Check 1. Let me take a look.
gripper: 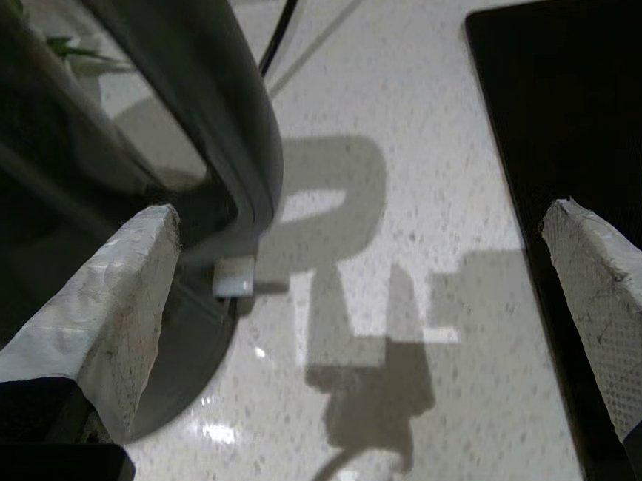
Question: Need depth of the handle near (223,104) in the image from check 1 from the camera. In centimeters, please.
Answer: Close to 11.2 cm.

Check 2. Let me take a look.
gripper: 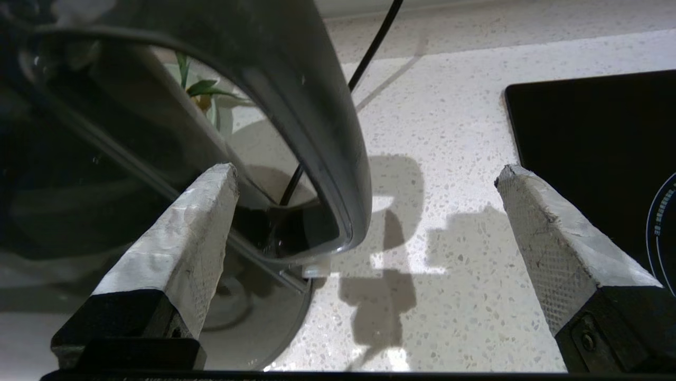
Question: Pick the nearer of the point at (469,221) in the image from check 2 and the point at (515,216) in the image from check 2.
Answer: The point at (515,216) in the image from check 2, it seems.

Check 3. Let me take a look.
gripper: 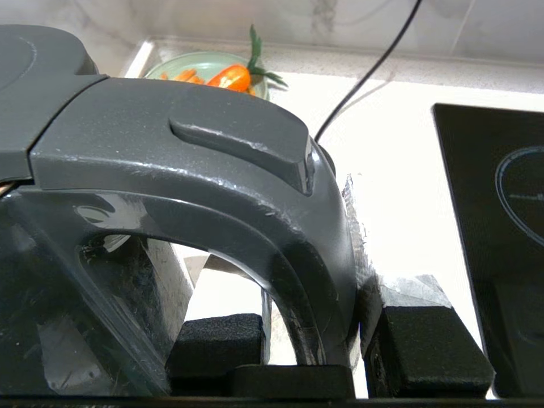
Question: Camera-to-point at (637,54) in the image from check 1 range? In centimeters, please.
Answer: The camera is 28.7 cm from the point at (637,54) in the image from check 1.

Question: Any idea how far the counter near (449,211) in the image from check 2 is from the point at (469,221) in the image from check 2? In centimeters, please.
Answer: 1.7 cm

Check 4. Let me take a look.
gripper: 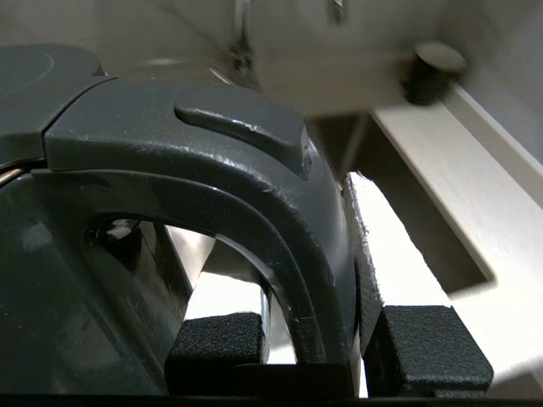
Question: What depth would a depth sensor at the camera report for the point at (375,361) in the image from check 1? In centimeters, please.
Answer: Estimated at 23.6 cm.

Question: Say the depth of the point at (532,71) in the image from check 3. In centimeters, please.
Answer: It's about 58.5 cm away.

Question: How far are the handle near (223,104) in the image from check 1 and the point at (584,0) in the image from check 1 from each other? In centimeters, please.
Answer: 30.5 cm

